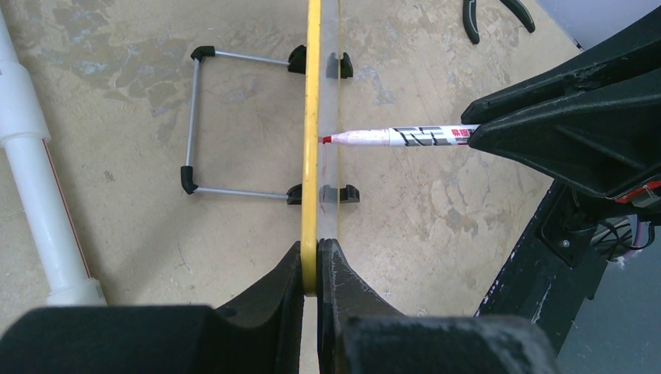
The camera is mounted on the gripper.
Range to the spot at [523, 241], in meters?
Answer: 0.417 m
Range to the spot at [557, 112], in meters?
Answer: 0.146 m
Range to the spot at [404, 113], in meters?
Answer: 0.408 m
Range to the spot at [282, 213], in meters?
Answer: 0.335 m
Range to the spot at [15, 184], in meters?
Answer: 0.271 m
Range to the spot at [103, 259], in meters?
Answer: 0.280 m
